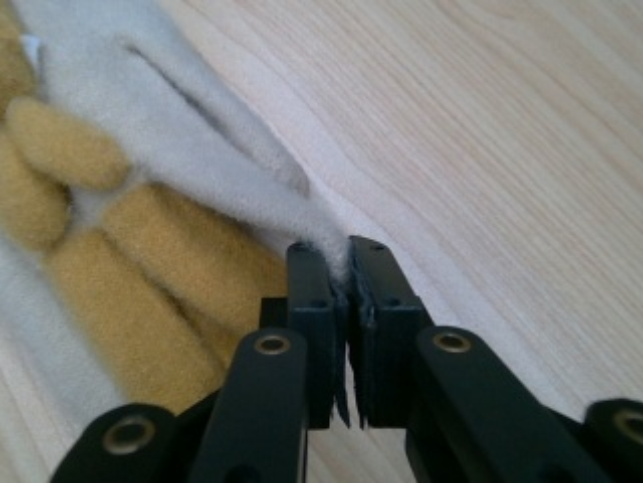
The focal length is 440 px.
Estimate the camera's range to the spot at [244, 147]. Use cm. Digits only.
Answer: 11.0
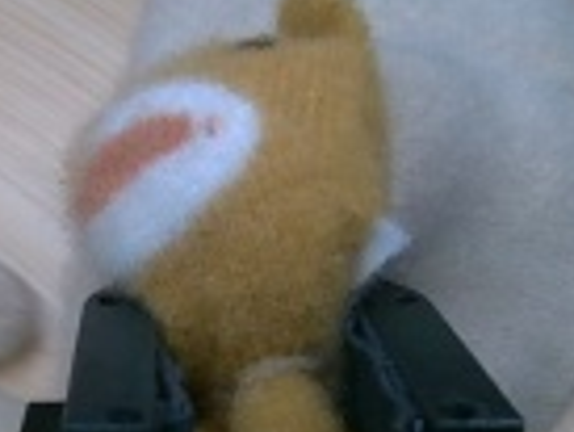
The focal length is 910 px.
Estimate the camera's range to the spot at [14, 23]. Use cm. Digits only.
Answer: 25.6
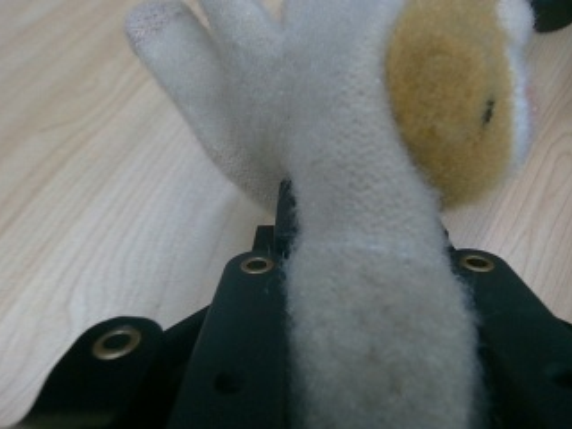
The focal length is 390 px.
Estimate the camera's range to the spot at [562, 222]. Use cm. Digits only.
Answer: 18.4
